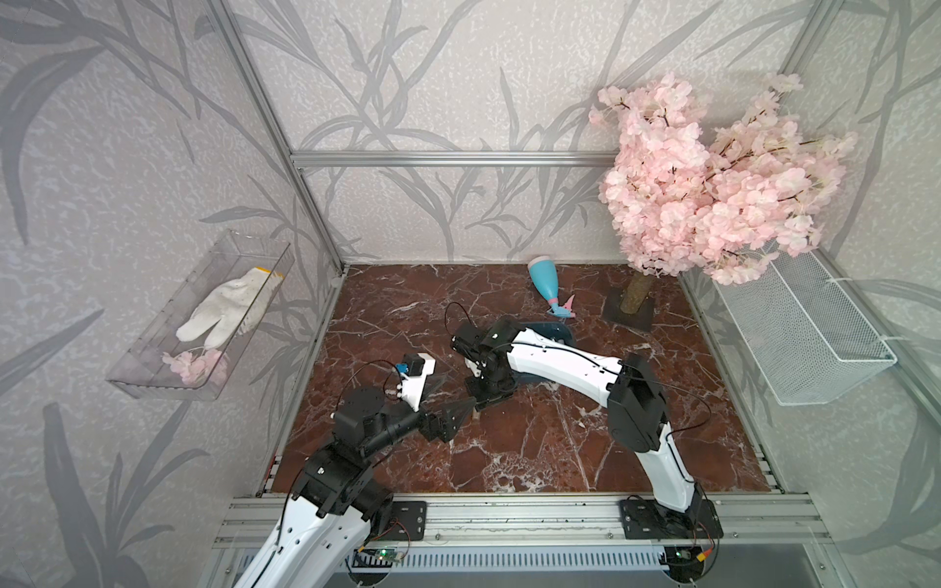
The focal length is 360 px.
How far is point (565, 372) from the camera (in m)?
0.554
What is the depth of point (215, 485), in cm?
73.2
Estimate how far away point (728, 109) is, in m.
0.885
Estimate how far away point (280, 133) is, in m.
0.895
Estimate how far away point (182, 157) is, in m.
0.657
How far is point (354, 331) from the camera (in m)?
1.058
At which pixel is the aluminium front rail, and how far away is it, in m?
(775, 519), 0.768 m
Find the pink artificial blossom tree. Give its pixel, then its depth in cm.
(678, 193), 71.6 cm
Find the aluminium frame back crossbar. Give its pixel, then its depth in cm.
(564, 159), 121.7 cm
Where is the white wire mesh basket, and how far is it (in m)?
(819, 352), 0.612 m
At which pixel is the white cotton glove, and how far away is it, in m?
(230, 307), 0.689 m
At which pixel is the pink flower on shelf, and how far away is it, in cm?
(212, 368), 56.8 cm
